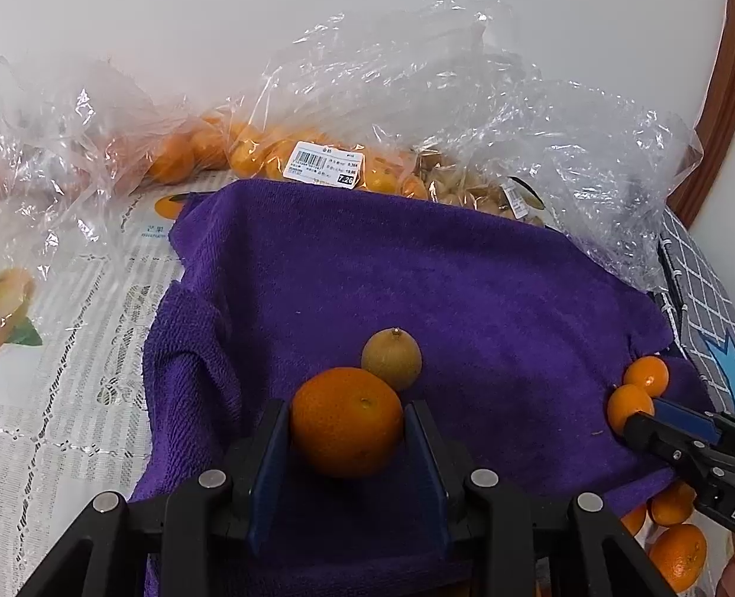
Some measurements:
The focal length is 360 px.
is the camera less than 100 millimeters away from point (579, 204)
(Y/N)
N
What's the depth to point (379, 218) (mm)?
231 millimeters
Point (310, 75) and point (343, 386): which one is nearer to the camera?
point (343, 386)
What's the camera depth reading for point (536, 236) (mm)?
265 millimeters
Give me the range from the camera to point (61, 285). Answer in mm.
155 millimeters
